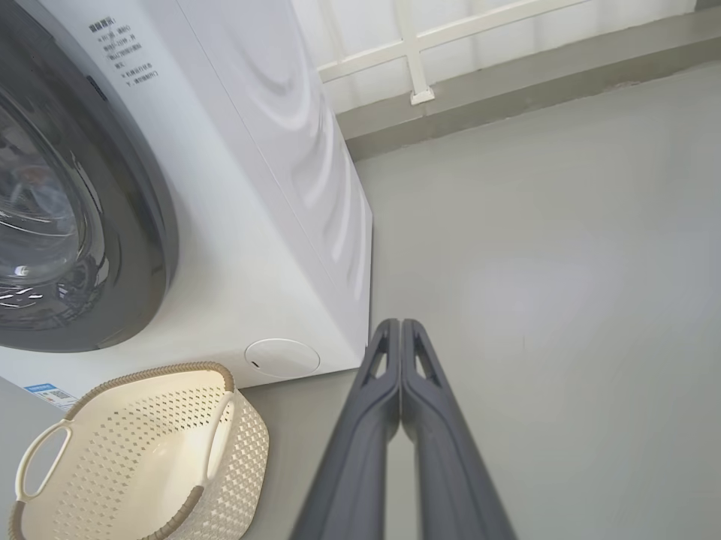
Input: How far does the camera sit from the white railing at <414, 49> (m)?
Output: 0.880 m
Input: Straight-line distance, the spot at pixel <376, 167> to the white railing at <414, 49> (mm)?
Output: 298 mm
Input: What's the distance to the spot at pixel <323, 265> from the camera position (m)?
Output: 0.446 m
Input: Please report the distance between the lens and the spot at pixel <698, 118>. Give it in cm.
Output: 63.2 cm
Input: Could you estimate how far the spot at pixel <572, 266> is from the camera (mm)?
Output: 510 mm
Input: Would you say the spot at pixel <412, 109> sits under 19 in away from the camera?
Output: No
